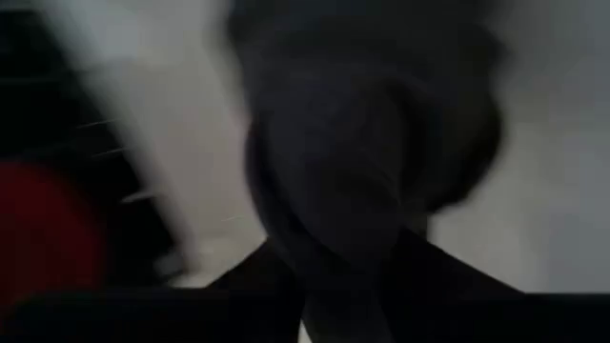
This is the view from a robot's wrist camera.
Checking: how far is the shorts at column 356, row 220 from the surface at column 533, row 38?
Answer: 0.178 meters
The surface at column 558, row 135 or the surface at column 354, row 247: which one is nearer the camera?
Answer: the surface at column 354, row 247
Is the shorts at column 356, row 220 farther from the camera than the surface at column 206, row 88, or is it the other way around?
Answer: the surface at column 206, row 88
